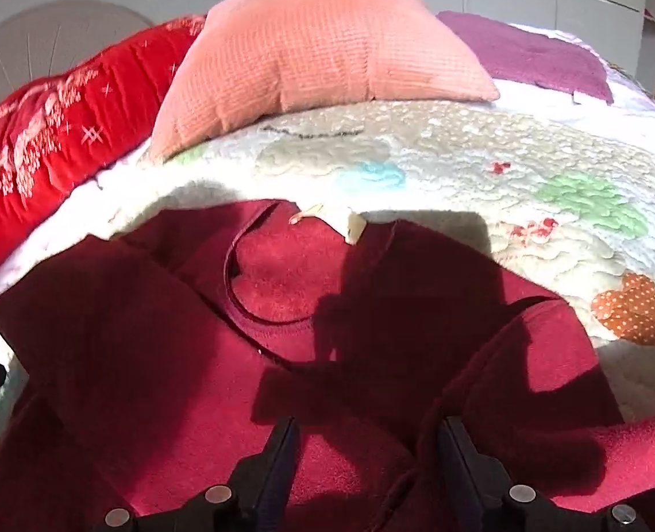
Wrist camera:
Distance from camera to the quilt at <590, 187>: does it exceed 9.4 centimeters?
Yes.
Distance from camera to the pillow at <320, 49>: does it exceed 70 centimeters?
No.
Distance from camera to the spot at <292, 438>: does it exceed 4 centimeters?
Yes.
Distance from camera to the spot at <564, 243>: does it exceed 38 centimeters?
No.
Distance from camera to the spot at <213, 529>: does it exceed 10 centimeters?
No.
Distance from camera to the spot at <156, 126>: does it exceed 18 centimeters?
Yes.
